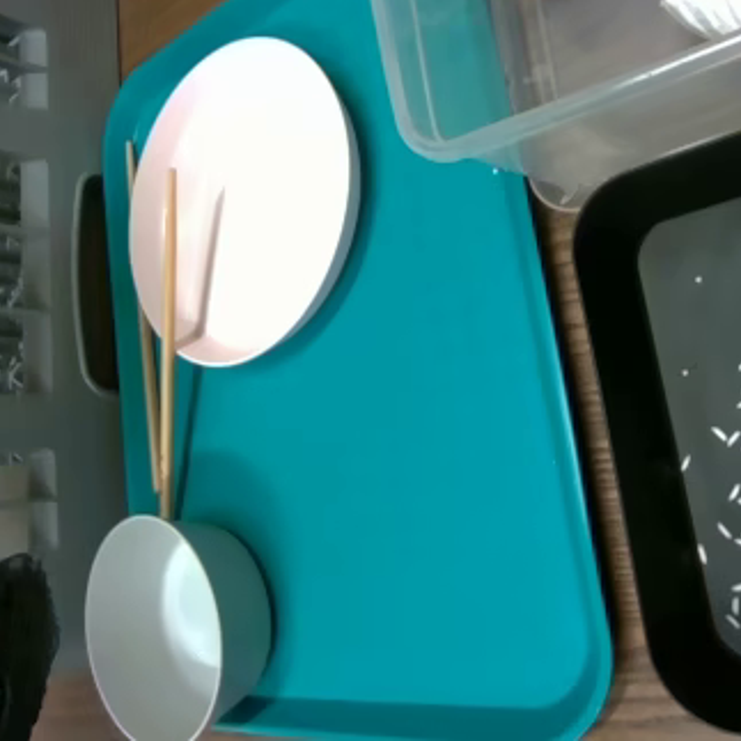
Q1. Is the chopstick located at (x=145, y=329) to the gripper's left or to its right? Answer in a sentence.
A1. In this image, the chopstick located at (x=145, y=329) sits on the gripper's left.

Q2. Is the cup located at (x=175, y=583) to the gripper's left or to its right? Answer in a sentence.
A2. In this image, the cup located at (x=175, y=583) sits on the gripper's left.

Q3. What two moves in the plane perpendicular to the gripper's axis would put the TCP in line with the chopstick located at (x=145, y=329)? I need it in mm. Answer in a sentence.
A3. The sideways and vertical offset from the gripper's axis to the chopstick located at (x=145, y=329) is 170 mm left and 130 mm down.

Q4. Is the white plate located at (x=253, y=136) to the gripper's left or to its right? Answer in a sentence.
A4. In this image, the white plate located at (x=253, y=136) sits on the gripper's left.

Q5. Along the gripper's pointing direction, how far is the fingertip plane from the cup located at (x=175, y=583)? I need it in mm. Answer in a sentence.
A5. The fingertips would draw even with the cup located at (x=175, y=583) after a forward move of 271 mm.

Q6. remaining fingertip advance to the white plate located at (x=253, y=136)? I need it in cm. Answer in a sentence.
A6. Along where the gripper points, the separation between its tips and the white plate located at (x=253, y=136) is 36.8 cm.

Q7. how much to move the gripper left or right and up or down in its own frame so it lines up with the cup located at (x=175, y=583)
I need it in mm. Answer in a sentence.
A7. The alignment correction needed for the cup located at (x=175, y=583) in the gripper's own frame is 142 mm left and 258 mm down.

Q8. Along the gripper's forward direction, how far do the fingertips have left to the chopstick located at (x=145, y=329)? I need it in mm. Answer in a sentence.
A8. To be level with the chopstick located at (x=145, y=329), the gripper must still advance 361 mm.

